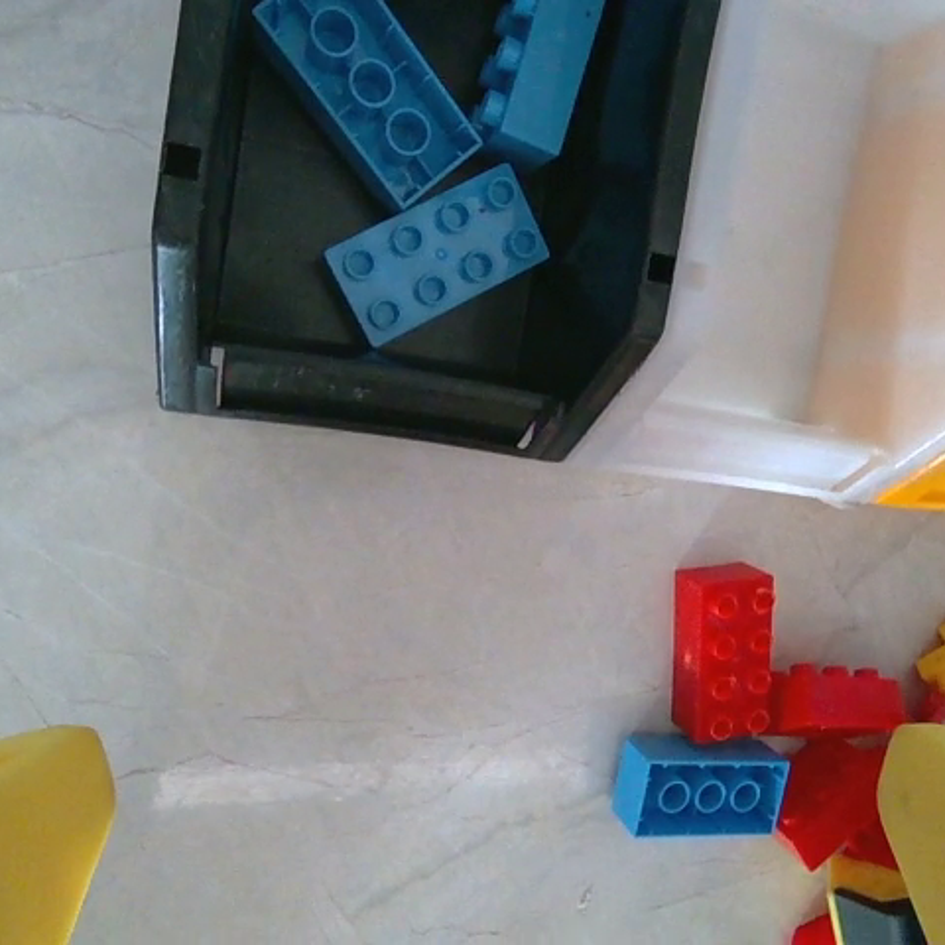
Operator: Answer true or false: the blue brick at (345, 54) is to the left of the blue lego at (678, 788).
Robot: true
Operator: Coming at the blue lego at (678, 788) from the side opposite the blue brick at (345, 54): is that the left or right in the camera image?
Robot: right
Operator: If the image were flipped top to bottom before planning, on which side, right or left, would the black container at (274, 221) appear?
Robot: left
